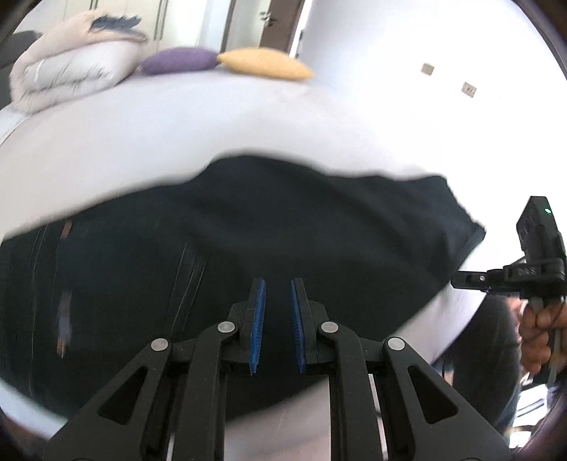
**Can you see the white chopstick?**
No

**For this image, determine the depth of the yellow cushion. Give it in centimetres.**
81.1 centimetres

